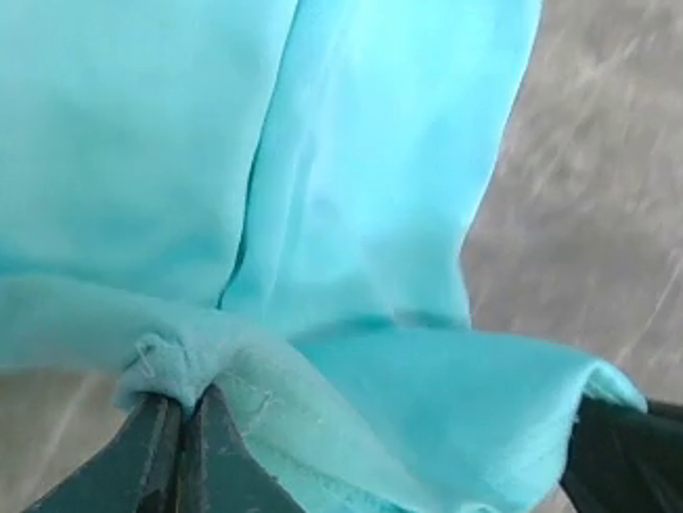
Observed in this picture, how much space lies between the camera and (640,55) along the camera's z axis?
0.398 metres

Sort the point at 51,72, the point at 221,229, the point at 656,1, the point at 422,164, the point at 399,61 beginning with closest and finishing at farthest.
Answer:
the point at 51,72 < the point at 221,229 < the point at 399,61 < the point at 422,164 < the point at 656,1

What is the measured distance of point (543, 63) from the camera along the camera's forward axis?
0.352 meters

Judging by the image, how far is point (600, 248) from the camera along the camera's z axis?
1.392ft

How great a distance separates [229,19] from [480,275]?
17.3cm

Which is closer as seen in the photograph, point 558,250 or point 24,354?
point 24,354

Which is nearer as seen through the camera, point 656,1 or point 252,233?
point 252,233

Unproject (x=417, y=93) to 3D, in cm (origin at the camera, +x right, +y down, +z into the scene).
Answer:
(2.6, -5.6, 29.5)

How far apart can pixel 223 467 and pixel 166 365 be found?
42mm

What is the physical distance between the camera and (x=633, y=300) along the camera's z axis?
0.464m

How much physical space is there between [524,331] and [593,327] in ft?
0.204

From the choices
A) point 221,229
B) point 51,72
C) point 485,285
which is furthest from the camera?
point 485,285

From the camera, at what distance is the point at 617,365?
472mm

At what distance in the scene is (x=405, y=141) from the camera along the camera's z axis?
0.297m

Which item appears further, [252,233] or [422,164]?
[422,164]

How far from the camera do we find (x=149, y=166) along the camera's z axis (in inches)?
9.21

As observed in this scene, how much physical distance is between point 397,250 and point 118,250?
0.114 metres

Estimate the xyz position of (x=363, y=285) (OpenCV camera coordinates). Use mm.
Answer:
(7, 11, 299)

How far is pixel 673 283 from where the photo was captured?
1.611 feet

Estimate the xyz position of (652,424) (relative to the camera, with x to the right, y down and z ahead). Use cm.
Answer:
(8.4, 4.6, 23.6)

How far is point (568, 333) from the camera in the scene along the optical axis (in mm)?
428

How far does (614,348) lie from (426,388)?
25.1 cm

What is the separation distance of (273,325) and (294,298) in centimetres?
1.3
